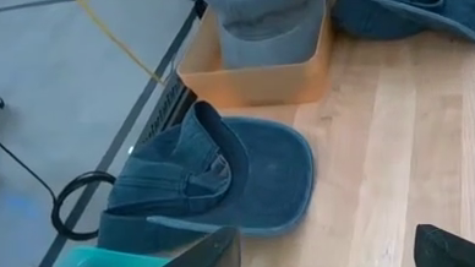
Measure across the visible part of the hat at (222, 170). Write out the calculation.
Actual span ≈ 22.5 cm
Edges: (114, 185), (313, 158)
Span in pixels = √((313 - 114)² + (185 - 158)²) = 201 px
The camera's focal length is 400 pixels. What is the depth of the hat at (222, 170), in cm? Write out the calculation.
Distance = focal length × actual span / span in pixels = 400 × 22.5 / 201 = 44.8 cm
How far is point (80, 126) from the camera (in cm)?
214.9
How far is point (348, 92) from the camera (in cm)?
48.6
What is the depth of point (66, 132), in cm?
215.1
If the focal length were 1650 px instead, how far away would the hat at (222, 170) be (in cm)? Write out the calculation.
Distance = focal length × actual span / span in pixels = 1650 × 22.5 / 201 = 184.7 cm
